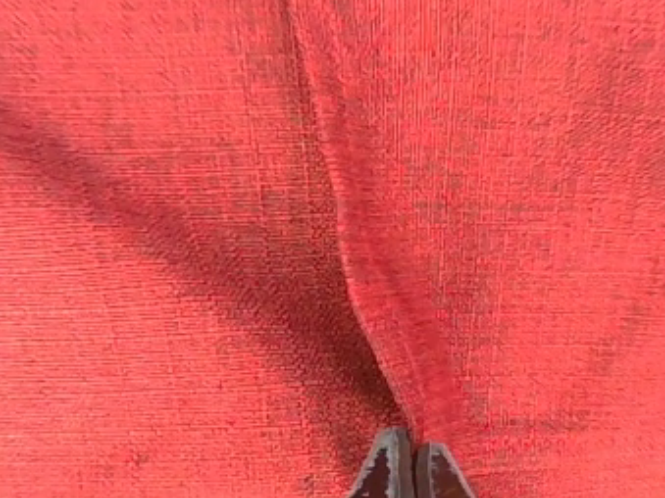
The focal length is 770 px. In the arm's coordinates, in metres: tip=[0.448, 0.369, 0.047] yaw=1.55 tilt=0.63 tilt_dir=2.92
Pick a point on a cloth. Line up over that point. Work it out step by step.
Cloth: pixel (605, 183)
Going straight down, the gripper lands at: (404, 430)
Error right in the picture ≈ 0.044 m
Error up in the picture ≈ 0.051 m
Picture right, in the arm's axes = (cos(yaw), sin(yaw)) = (cos(1.55), sin(1.55)) = (0.021, 1.000)
Picture up, in the arm's axes = (-sin(yaw), cos(yaw)) = (-1.000, 0.021)
Move = error right * picture right + error up * picture up = 0.044 * (0.021, 1.000) + 0.051 * (-1.000, 0.021) = (-0.050, 0.045) m
Target = tip + move = (0.448, 0.369) + (-0.050, 0.045) = (0.398, 0.414) m
Length of the move = sqrt((-0.050)^2 + 0.045^2) = 0.067 m
Lined up already (within 0.02 m)? 0.067 >= 0.02, so no
